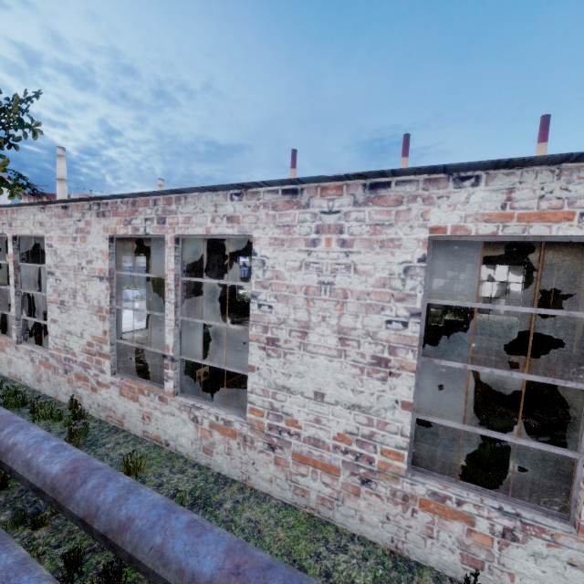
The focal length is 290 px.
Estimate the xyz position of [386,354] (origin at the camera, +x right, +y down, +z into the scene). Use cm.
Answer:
(126, 83, 388)

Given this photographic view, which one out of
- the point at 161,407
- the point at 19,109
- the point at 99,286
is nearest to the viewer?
the point at 19,109

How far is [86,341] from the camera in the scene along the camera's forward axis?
691cm

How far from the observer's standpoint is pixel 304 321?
4.38 metres

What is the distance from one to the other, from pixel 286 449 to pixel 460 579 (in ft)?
8.74

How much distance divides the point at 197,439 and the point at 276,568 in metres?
3.50

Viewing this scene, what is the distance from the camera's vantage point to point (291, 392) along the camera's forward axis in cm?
455

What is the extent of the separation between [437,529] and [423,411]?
14.2ft

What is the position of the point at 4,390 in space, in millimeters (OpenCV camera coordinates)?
(-7926, 2701, 8039)

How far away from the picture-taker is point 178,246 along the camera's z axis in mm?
5523

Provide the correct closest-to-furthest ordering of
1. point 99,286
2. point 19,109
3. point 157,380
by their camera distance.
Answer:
point 19,109 < point 99,286 < point 157,380

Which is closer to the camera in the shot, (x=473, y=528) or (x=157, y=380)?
(x=473, y=528)

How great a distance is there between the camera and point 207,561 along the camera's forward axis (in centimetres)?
253

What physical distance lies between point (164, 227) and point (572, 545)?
23.4 ft

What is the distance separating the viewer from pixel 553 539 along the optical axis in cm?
322

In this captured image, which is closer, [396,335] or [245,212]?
[396,335]

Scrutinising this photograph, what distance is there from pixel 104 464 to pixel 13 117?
499cm

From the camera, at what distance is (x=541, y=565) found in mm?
3287

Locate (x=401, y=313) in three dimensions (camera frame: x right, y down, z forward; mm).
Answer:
(1406, 277, 3766)

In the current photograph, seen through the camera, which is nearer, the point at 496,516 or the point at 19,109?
the point at 496,516

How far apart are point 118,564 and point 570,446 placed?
6.93 m

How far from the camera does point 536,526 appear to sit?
10.8 feet

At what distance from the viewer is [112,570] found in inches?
141
